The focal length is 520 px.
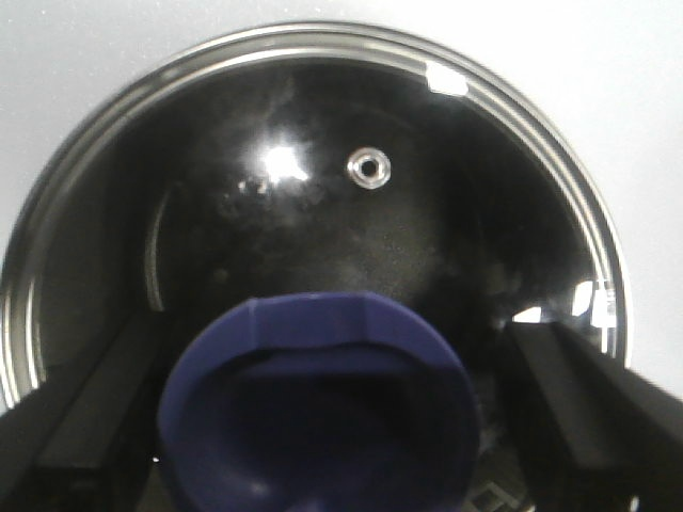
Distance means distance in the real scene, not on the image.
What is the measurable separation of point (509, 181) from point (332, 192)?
3.57 inches

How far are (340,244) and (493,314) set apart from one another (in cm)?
7.2

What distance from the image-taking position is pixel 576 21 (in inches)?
8.42

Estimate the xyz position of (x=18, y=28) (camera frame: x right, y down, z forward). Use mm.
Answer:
(-125, -80, 205)

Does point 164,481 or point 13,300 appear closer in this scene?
point 164,481

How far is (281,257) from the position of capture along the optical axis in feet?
0.767

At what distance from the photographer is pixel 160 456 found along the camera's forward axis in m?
0.092

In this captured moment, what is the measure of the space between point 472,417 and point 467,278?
14.0 cm

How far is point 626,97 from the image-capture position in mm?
220

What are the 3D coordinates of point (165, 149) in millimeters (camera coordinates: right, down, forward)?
(-53, -26, 159)

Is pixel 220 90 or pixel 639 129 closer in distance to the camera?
pixel 220 90

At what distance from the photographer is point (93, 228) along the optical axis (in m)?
0.150

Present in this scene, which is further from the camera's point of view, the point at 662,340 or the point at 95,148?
the point at 662,340

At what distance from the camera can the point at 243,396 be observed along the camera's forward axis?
9.4 cm

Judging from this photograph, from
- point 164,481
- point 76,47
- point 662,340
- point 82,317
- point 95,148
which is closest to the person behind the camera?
point 164,481

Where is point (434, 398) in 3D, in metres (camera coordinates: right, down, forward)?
(0.017, 0.029, 0.094)

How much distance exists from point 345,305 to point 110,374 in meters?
0.042

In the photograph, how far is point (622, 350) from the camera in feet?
0.452

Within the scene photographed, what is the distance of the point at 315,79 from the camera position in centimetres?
14.1

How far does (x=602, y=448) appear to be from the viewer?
0.081 m

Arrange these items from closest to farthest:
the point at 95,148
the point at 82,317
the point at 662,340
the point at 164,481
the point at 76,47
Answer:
1. the point at 164,481
2. the point at 95,148
3. the point at 82,317
4. the point at 76,47
5. the point at 662,340

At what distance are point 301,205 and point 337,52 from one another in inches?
4.01
